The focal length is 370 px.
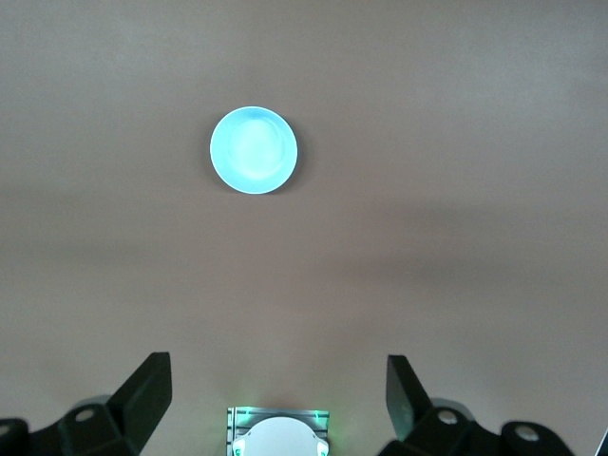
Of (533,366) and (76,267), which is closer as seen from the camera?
(76,267)

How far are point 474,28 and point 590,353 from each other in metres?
0.620

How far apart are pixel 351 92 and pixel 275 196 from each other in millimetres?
190

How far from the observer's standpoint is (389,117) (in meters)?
0.543

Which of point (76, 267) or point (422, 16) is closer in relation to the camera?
point (422, 16)

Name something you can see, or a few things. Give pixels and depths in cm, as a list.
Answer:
- table [278, 399]: 69.4 cm

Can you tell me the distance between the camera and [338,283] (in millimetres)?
623

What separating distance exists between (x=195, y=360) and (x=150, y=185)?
0.322 metres

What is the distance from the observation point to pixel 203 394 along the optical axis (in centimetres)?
68.5

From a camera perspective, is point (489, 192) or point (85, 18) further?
point (489, 192)

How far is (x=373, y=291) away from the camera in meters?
0.629

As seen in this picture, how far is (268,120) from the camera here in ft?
1.734

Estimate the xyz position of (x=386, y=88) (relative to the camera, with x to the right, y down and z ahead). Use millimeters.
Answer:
(115, -204, 531)

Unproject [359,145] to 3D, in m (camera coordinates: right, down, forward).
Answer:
(0.080, -0.126, 0.555)

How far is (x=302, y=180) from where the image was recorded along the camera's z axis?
569 mm

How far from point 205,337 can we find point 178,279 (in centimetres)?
11.9

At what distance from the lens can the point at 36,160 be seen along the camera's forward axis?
54.5cm

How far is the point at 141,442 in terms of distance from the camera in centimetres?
12.4
